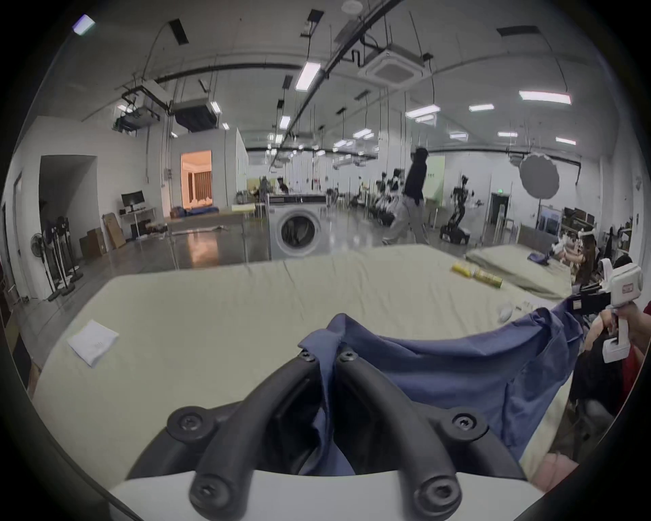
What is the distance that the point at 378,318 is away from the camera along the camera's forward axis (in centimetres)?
52.9

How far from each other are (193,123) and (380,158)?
6.683 meters

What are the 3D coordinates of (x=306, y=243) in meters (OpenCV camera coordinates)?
(-0.212, -0.194, 2.082)

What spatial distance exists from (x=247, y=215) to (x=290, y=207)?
431 millimetres

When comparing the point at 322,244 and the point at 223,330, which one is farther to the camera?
the point at 322,244

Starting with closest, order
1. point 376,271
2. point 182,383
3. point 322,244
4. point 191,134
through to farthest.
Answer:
point 182,383
point 376,271
point 322,244
point 191,134

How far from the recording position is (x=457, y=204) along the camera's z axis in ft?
11.892

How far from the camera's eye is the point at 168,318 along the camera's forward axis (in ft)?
1.445

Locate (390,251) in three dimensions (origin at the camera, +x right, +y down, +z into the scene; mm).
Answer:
(372, -54, 1072)

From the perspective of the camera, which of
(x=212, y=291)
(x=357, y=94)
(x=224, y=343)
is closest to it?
(x=224, y=343)

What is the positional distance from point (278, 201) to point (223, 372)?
1.636 meters

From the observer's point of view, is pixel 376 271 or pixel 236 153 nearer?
pixel 376 271

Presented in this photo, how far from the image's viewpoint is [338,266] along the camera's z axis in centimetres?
86.7

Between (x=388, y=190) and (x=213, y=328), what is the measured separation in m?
5.636

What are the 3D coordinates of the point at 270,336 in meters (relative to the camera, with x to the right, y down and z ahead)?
(-0.139, 0.190, 0.445)

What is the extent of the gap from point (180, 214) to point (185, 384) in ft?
5.253

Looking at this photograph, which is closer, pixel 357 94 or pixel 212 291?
pixel 212 291

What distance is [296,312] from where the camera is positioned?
0.544 metres

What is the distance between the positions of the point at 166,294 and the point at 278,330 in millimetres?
482

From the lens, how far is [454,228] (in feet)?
11.918

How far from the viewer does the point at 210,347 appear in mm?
381

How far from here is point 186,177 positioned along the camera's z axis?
16.229ft

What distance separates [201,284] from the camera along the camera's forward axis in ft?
2.138
